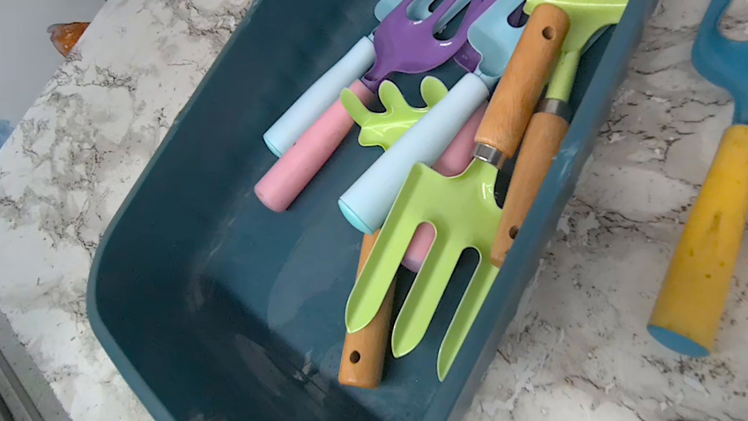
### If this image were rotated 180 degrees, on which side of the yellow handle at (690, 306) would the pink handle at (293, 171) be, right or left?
right

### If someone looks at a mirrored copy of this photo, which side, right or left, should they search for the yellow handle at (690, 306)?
left

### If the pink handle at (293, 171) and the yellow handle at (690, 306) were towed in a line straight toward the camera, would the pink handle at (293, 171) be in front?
no

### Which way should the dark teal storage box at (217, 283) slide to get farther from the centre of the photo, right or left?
left

